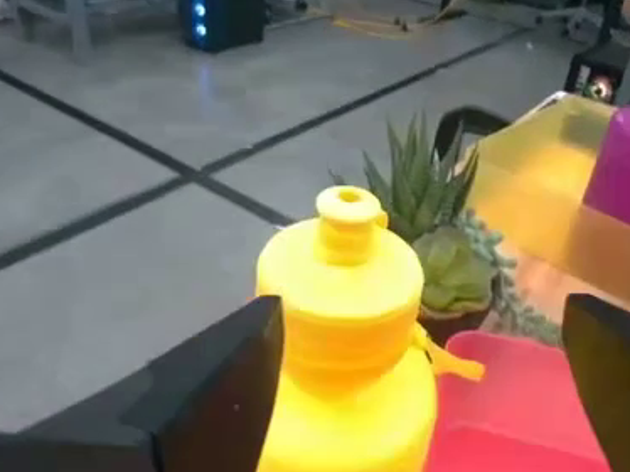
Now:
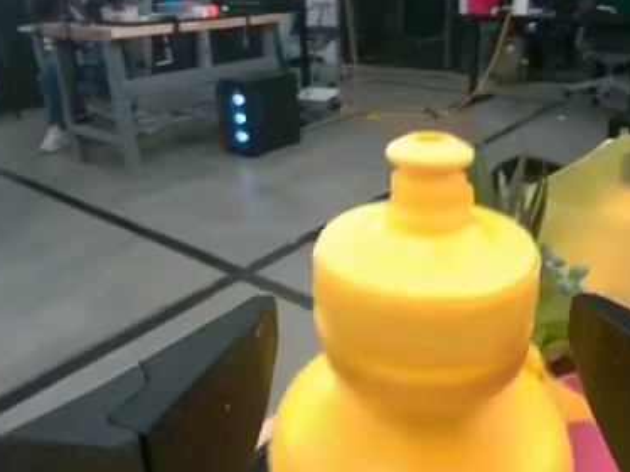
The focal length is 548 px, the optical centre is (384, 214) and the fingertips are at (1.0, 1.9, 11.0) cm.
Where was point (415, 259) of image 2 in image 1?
[330, 283]
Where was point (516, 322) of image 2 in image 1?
[400, 331]
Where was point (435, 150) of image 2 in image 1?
[353, 209]
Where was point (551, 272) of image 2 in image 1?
[469, 237]
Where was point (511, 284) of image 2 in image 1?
[398, 310]
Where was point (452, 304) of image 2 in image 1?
[354, 322]
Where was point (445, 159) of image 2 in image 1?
[360, 216]
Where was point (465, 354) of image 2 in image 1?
[361, 353]
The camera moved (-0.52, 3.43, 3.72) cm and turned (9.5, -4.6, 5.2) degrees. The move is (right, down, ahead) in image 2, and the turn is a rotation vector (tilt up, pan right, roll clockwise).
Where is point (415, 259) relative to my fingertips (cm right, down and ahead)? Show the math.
Match in image 1: (330, 283)
Lens distortion: small
With the camera's turn undone = (330, 283) rotated by (-9.5, 4.6, -5.2) degrees = (384, 380)
Disparity in y = 380 - 259 = 121 px
Pixels from centre = 380 - 214 = 166 px
Depth = (focal length * move down - pixels from centre * move ahead) / disparity = (548 * 3.43 - 166 * 3.72) / 121 = (1879.64 - 617.52) / 121 = 1262.12 / 121 = 10.4 cm
Right of the camera = (x - centre x) * depth / focal length = (415 - 384) * 10.4 / 548 = 0.6 cm
Down from the camera = (y - centre y) * depth / focal length = (259 - 214) * 10.4 / 548 = 0.9 cm
From the fingertips = (right, down, depth) - fingertips = (0.6, 0.9, 10.4) - (1.0, 1.9, 11.0) = (-0.4, -1.0, -0.6) cm
Between the fingers? maybe
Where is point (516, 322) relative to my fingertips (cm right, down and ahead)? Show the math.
Match in image 1: (400, 331)
Lens distortion: small
With the camera's turn undone = (400, 331) rotated by (-9.5, 4.6, -5.2) degrees = (462, 427)
Disparity in y = 427 - 322 = 105 px
Pixels from centre = 427 - 214 = 213 px
Depth = (focal length * move down - pixels from centre * move ahead) / disparity = (548 * 3.43 - 213 * 3.72) / 105 = (1879.64 - 792.36) / 105 = 1087.28 / 105 = 10.4 cm
Right of the camera = (x - centre x) * depth / focal length = (516 - 384) * 10.4 / 548 = 2.5 cm
Down from the camera = (y - centre y) * depth / focal length = (322 - 214) * 10.4 / 548 = 2.0 cm
From the fingertips = (right, down, depth) - fingertips = (2.5, 2.0, 10.4) - (1.0, 1.9, 11.0) = (1.5, 0.1, -0.6) cm
Between the fingers? yes
